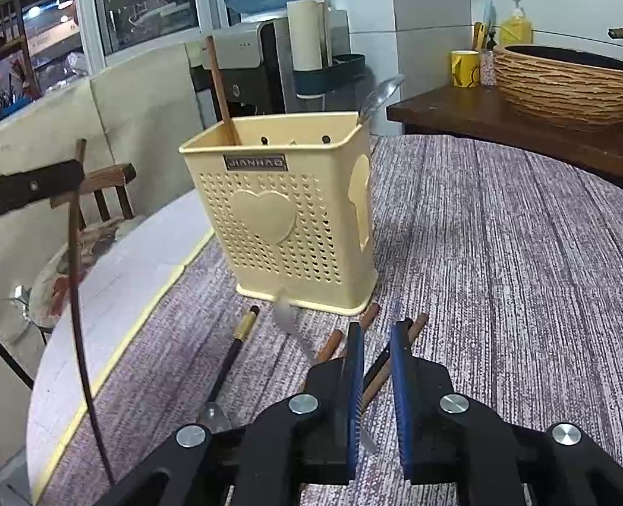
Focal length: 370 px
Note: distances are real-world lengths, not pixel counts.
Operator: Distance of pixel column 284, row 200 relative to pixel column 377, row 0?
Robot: Approx. 30 inches.
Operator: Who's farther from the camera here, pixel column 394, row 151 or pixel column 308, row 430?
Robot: Pixel column 394, row 151.
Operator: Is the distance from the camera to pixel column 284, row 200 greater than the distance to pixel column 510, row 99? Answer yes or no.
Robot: No.
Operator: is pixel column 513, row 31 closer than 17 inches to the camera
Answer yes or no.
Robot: No.
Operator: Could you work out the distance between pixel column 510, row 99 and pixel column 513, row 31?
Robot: Approx. 14 inches.
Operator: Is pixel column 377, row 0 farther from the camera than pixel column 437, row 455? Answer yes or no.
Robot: Yes.
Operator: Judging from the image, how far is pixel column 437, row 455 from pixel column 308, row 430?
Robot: Approx. 1 inch.
